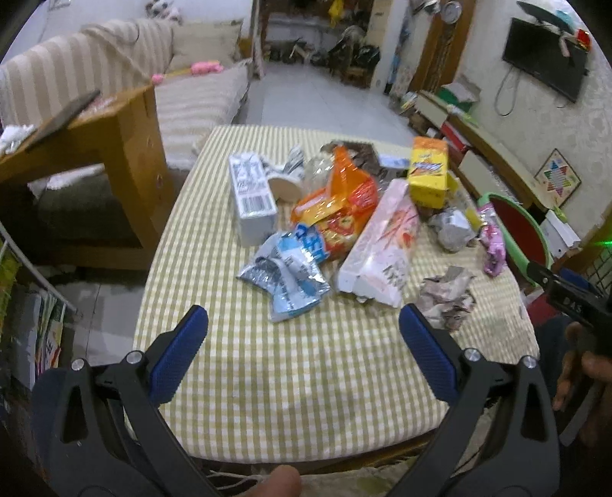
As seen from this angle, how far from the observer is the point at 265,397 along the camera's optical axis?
161 millimetres

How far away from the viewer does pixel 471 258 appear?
304 mm

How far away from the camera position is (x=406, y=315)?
99 mm

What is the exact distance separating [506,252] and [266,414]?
442mm

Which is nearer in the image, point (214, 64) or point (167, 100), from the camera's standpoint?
point (167, 100)

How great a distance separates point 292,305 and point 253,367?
0.07 meters

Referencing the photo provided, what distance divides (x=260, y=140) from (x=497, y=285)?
49.0 cm

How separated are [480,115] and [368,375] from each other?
221.3 cm

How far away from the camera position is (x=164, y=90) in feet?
2.67

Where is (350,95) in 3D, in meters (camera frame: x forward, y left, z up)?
(2.294, -0.522, 1.658)

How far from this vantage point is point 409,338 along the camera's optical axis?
0.10 metres

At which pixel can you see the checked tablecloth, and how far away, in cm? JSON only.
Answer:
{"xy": [298, 375], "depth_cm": 17.8}

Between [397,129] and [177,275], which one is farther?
[397,129]

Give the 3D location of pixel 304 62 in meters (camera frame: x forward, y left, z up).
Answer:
(3.364, 0.009, 3.195)

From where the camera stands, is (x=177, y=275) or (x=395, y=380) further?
(x=177, y=275)

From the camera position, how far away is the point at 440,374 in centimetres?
6.4

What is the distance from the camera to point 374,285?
20.4 cm

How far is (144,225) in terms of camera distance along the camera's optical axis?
0.29m
